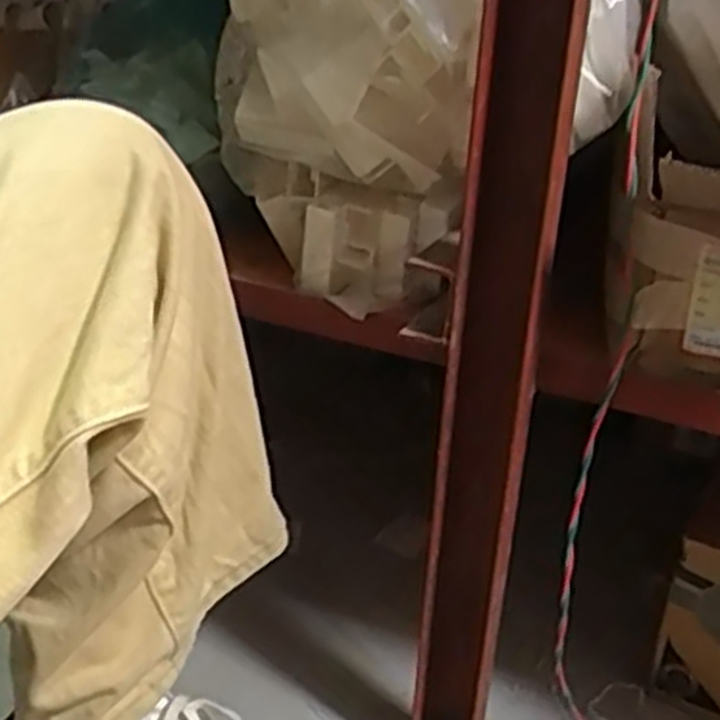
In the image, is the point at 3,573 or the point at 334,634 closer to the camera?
the point at 3,573

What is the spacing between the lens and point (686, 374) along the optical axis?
1.802 ft

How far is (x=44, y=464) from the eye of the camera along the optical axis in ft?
1.400

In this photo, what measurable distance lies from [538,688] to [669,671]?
0.115 meters

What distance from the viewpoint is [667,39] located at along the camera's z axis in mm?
594

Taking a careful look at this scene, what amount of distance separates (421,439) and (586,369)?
688mm

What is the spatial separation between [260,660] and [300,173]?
44.4cm

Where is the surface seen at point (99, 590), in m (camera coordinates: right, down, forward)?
(-0.146, 0.131, 0.527)

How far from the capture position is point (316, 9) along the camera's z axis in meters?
0.576

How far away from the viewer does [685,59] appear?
0.580 metres

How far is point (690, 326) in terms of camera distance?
539 mm

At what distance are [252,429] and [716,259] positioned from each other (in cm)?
31.6

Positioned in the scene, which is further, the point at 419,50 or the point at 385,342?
the point at 385,342

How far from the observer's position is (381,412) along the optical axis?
129.0cm

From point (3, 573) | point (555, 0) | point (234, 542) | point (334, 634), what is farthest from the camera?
point (334, 634)

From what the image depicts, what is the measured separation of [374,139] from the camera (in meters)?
0.580

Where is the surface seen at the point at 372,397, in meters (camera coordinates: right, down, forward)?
(0.020, 0.054, 1.319)

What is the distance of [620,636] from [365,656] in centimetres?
23.6

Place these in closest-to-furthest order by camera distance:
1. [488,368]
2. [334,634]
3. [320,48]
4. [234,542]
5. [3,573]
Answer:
[3,573], [320,48], [234,542], [488,368], [334,634]

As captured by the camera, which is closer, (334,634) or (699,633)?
(699,633)

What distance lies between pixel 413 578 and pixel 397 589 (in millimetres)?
20

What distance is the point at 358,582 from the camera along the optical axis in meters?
0.951

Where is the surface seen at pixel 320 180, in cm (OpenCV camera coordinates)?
(-2.5, -12.1, 63.2)
